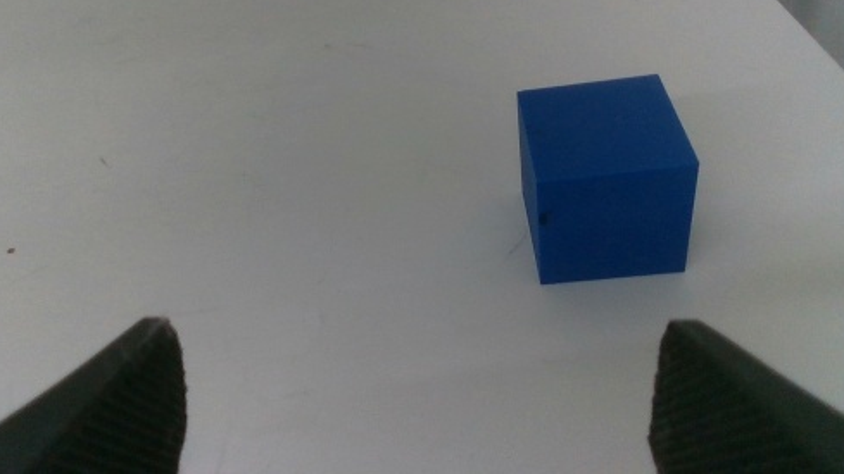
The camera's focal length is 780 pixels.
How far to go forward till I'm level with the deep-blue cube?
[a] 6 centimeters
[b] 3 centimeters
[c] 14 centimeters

[c] 14 centimeters

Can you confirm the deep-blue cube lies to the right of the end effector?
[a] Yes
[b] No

[a] Yes

